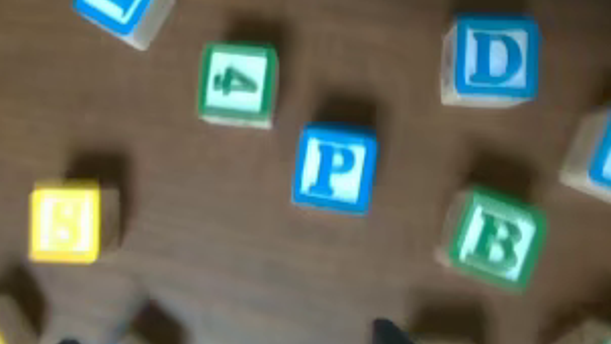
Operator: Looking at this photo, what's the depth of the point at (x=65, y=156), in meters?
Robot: 0.296m
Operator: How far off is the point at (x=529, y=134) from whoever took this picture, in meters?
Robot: 0.293m
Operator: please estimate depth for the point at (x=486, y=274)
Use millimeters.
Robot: 264mm
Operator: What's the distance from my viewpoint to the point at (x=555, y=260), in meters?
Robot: 0.292m
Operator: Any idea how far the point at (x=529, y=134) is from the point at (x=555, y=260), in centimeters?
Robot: 5.3cm
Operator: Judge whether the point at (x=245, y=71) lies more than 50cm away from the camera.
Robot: No
